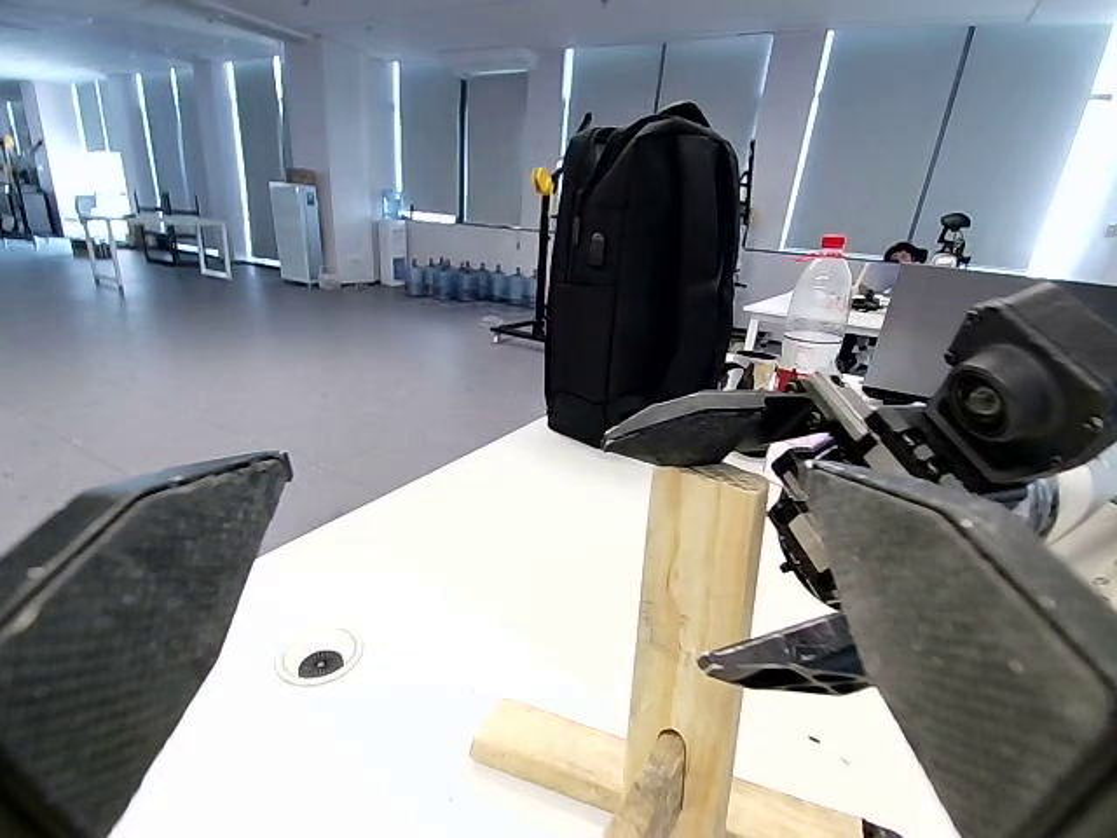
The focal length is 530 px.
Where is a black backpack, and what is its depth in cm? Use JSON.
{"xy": [650, 217], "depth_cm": 64.2}
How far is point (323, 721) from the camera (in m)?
0.33
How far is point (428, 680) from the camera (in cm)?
36.8
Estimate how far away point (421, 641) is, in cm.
39.8
